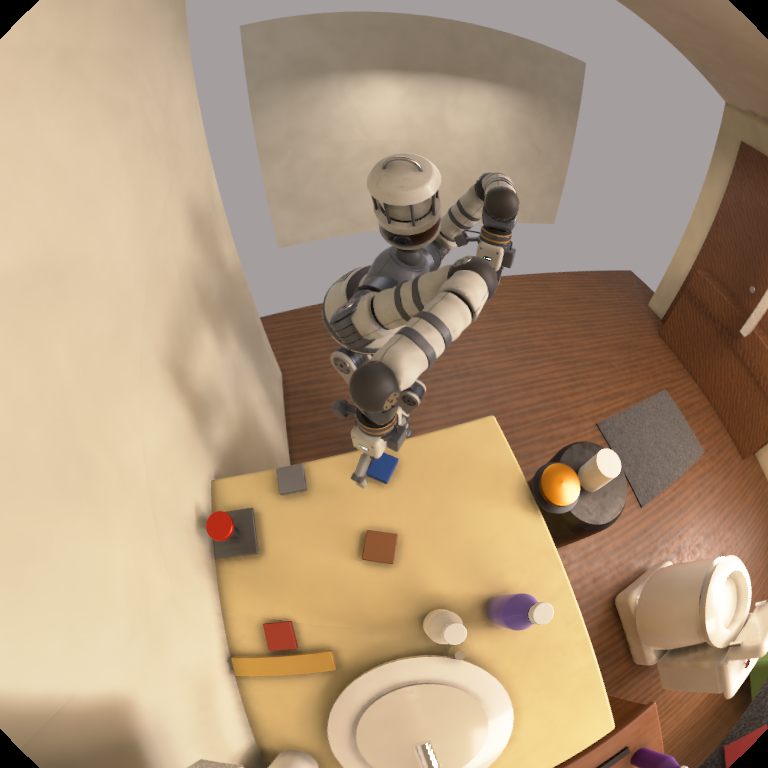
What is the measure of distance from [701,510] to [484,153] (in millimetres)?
3837

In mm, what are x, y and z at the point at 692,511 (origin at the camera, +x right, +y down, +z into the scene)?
(2006, 829, 1178)

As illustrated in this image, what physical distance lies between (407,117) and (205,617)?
3560mm

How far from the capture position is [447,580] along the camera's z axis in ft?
1.616

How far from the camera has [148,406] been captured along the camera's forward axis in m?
0.435

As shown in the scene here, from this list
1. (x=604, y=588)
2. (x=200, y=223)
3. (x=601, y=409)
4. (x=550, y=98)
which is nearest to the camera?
(x=200, y=223)

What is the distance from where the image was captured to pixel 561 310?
7.606ft

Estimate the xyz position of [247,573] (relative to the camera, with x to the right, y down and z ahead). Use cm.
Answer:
(-27.0, 37.5, 49.5)

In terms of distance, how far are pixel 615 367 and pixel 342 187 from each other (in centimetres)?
297.9

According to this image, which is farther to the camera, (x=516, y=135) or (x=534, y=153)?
(x=534, y=153)

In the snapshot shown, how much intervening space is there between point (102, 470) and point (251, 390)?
88.9cm

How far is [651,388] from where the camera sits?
1.791m

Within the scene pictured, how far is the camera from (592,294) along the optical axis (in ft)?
8.204

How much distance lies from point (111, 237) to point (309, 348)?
1724 mm

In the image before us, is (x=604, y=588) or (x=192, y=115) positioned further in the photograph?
(x=604, y=588)

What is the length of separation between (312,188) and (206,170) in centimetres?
213.5

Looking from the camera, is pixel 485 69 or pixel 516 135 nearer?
pixel 485 69

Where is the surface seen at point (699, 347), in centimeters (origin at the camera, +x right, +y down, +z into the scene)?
(277.5, -32.1, 171.1)

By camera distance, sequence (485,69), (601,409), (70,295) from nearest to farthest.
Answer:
(70,295)
(601,409)
(485,69)

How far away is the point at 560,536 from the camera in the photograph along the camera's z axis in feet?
3.123

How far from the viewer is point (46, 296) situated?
8.05 inches

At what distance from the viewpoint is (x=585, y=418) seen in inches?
65.70

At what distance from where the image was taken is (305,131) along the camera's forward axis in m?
2.136
